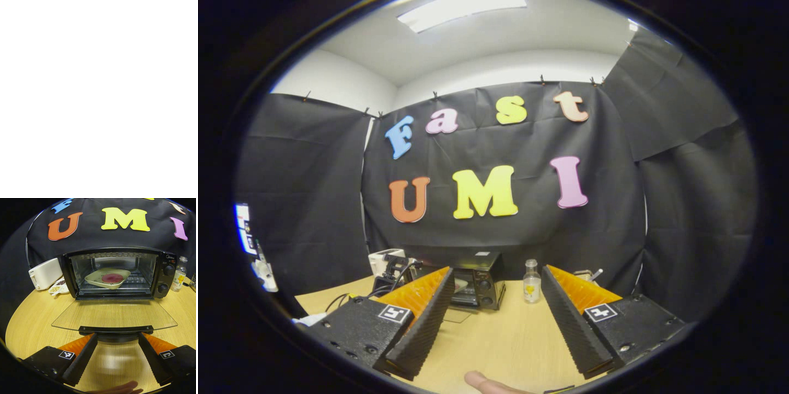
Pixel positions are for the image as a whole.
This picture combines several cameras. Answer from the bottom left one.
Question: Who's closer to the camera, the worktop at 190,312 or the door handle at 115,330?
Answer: The door handle.

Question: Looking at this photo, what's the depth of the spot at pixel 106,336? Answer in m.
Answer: 0.143m.

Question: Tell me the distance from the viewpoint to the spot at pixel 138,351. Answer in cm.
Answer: 14.0cm.

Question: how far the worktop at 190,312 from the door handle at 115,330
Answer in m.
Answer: 0.291m.

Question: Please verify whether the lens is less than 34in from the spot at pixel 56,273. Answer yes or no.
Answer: Yes.

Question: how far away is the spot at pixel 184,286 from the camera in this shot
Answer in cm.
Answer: 28.9cm.

